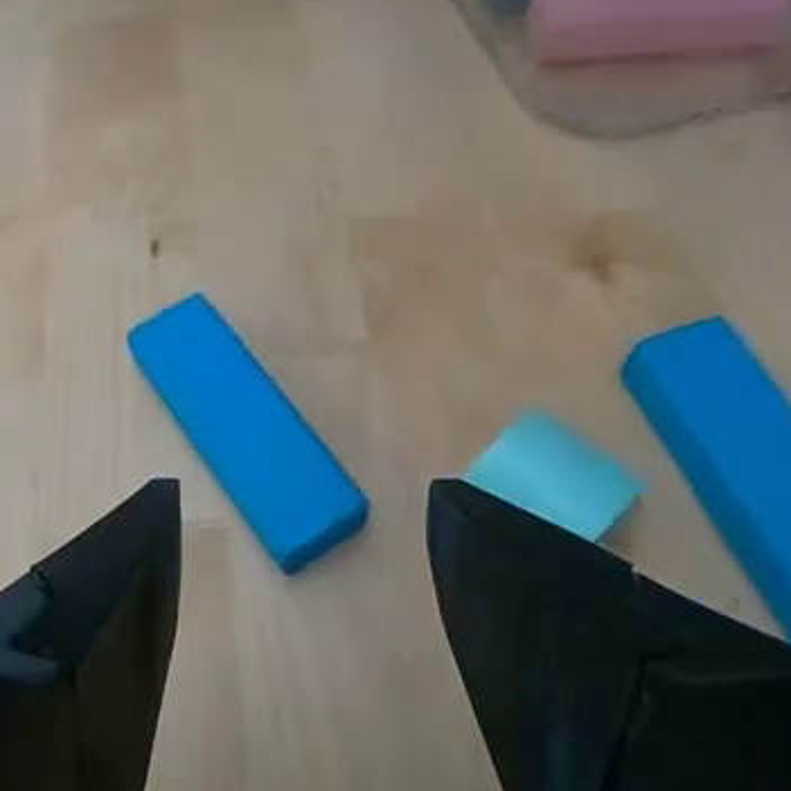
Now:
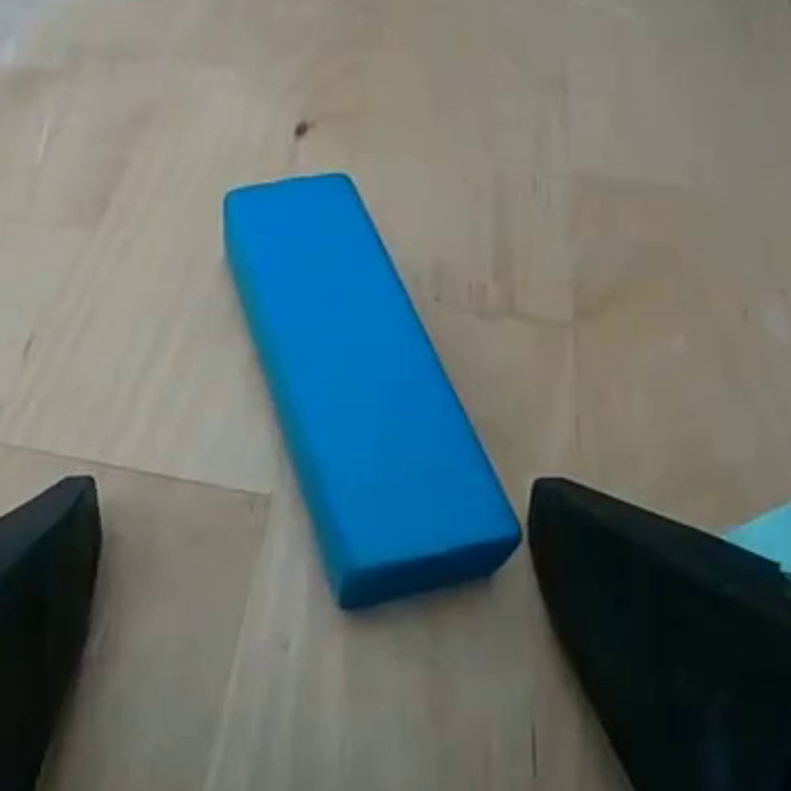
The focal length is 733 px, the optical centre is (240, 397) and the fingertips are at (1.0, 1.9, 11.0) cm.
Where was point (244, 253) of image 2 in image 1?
[154, 373]
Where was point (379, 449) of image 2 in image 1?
[275, 478]
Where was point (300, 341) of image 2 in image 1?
[209, 425]
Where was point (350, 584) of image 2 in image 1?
[286, 559]
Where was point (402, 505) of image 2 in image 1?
[298, 508]
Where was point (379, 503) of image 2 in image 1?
[285, 508]
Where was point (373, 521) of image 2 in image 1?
[284, 519]
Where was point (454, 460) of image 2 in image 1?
[318, 472]
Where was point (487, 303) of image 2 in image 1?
[313, 339]
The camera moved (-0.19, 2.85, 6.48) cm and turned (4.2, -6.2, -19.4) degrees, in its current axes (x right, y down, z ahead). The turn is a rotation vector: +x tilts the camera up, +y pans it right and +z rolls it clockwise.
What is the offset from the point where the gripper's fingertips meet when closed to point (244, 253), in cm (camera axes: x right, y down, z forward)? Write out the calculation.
In image 1: (154, 373)
Lens distortion: small
Corrected for the turn = (154, 373) rotated by (-4.2, 6.2, 19.4) degrees = (236, 412)
Shift in y = 412 - 253 = 159 px
Pixels from centre = 412 - 397 = 15 px
Depth = (focal length × move down - pixels from centre × move ahead) / shift = (733 × 2.85 - 15 × 6.48) / 159 = (2089.05 - 97.2) / 159 = 1991.85 / 159 = 12.5 cm
Right of the camera = (x - centre x) × depth / focal length = (244 - 240) × 12.5 / 733 = 0.1 cm
Down from the camera = (y - centre y) × depth / focal length = (253 - 397) × 12.5 / 733 = -2.5 cm
From the fingertips = (right, down, depth) - fingertips = (0.1, -2.5, 12.5) - (1.0, 1.9, 11.0) = (-0.9, -4.4, 1.5) cm
Between the fingers? no
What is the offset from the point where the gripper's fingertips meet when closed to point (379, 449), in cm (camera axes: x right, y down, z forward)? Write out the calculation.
In image 1: (275, 478)
Lens distortion: small
Corrected for the turn = (275, 478) rotated by (-4.2, 6.2, 19.4) degrees = (316, 554)
Shift in y = 554 - 449 = 105 px
Pixels from centre = 554 - 397 = 157 px
Depth = (focal length × move down - pixels from centre × move ahead) / shift = (733 × 2.85 - 157 × 6.48) / 105 = (2089.05 - 1017.36) / 105 = 1071.69 / 105 = 10.2 cm
Right of the camera = (x - centre x) × depth / focal length = (379 - 240) × 10.2 / 733 = 1.9 cm
Down from the camera = (y - centre y) × depth / focal length = (449 - 397) × 10.2 / 733 = 0.7 cm
From the fingertips = (right, down, depth) - fingertips = (1.9, 0.7, 10.2) - (1.0, 1.9, 11.0) = (0.9, -1.2, -0.8) cm
Between the fingers? maybe
